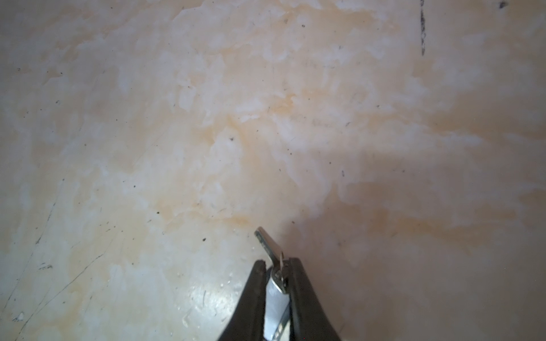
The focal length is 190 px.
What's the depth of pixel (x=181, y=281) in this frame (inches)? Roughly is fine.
5 inches

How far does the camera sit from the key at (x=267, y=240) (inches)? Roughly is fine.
4 inches

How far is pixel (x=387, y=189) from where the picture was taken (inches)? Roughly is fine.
4 inches

